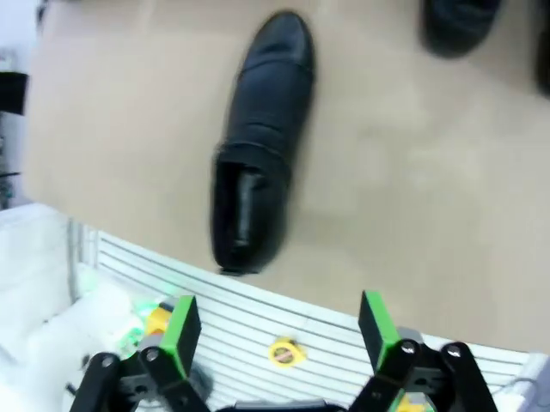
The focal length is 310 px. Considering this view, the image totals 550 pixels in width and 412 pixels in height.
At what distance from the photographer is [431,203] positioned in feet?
1.01

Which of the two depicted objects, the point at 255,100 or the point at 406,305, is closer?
the point at 255,100

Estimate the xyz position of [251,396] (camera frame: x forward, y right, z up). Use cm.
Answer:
(60.3, -5.3, -40.9)

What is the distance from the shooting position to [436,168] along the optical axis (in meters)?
0.30

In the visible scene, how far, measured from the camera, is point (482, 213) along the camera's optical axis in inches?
11.54

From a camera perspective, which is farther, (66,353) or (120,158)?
(66,353)

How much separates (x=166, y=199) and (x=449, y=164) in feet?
1.12

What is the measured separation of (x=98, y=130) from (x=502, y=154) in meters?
0.53

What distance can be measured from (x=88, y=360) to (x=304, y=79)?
1.965 ft

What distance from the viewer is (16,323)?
3.025ft

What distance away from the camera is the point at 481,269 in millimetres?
304

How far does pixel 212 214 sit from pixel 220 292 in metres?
0.33

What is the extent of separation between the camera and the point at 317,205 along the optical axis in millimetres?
341

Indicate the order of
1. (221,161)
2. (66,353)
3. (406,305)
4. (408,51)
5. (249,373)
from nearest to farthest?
1. (221,161)
2. (408,51)
3. (406,305)
4. (66,353)
5. (249,373)

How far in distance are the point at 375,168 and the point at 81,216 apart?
0.44 metres

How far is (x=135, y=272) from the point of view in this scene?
0.61 meters

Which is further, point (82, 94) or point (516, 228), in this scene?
point (82, 94)

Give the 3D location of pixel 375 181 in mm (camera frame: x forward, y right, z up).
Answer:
(319, 107, 31)

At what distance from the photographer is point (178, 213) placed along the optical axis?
0.39 m

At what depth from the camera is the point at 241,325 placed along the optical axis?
566 millimetres

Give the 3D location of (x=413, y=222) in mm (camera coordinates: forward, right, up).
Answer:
(317, 150, -13)

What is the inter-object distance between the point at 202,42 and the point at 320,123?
176 millimetres

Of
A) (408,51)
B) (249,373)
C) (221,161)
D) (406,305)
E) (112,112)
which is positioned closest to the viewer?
(221,161)
